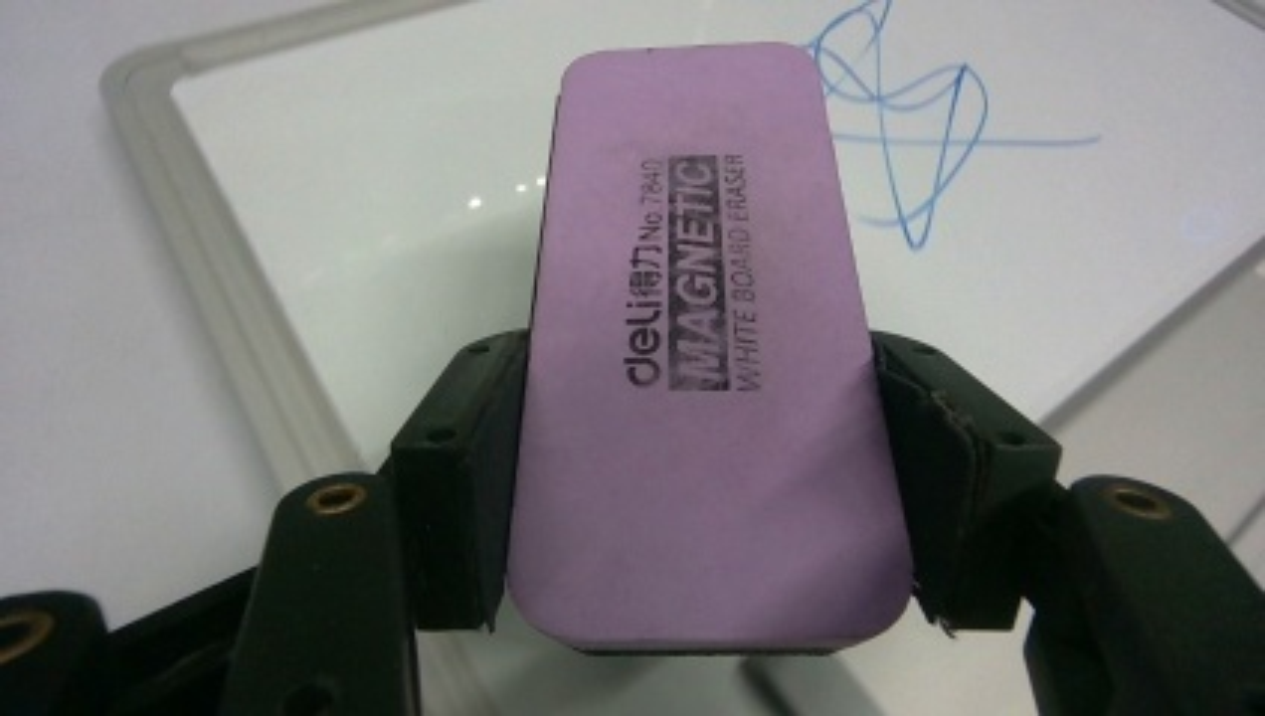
left or right: which way must the blue scribble shift to be centred horizontally in the frame?
A: right
B: left
Answer: B
If the whiteboard @ (x=1048, y=126) is your reference, is the purple eraser up or down in this image?
A: down
B: up
Answer: A
The purple eraser narrower than 10 centimeters?
A: Yes
B: No
Answer: A
Where the whiteboard @ (x=1048, y=126) currently is, that's where the blue scribble @ (x=941, y=96) should go; what's the move in the camera's left/right, up/down and forward/back directions?
A: left: 4.0 centimeters, down: 1.2 centimeters, back: 0.2 centimeters
B: right: 4.0 centimeters, down: 1.2 centimeters, back: 0.2 centimeters
Answer: B
choose one, left or right: which side of the purple eraser is the blue scribble on in the picture?
A: left
B: right
Answer: B
Moving the whiteboard @ (x=1048, y=126) so it sits at the purple eraser: farther from the camera, or closer to the camera?
A: farther
B: closer
Answer: B
